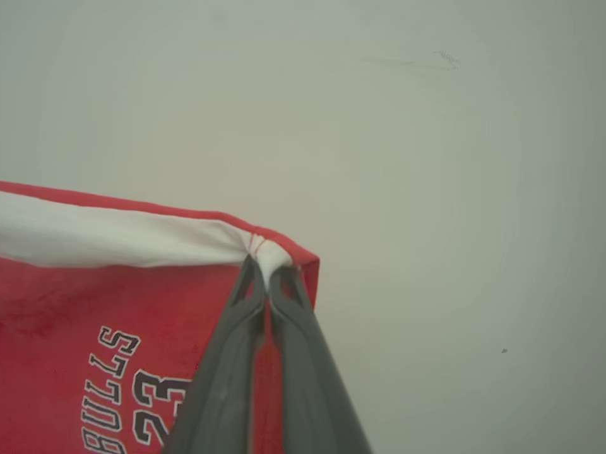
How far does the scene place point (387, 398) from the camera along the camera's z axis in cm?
27.6

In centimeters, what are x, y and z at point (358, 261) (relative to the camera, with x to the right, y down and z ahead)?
(4.9, 3.1, 27.8)

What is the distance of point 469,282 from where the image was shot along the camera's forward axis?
0.914 feet

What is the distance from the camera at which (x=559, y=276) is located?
0.277m

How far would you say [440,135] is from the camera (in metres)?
0.279

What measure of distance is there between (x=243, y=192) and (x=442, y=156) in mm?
175

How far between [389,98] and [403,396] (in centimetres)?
26.9

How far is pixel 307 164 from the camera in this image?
27.7 centimetres

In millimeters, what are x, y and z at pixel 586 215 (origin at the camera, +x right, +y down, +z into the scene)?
(241, -9, 272)

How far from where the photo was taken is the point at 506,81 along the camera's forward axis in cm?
27.7

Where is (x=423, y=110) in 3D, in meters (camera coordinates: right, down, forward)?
(0.103, -0.100, 0.281)

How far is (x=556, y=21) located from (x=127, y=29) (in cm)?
37.6

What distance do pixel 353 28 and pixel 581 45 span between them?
19.1 cm

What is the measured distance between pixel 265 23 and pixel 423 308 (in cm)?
29.2

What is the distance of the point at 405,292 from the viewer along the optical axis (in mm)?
279

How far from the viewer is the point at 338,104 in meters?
0.282

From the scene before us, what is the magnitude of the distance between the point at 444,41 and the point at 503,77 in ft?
0.193

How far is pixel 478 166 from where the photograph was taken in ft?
0.908
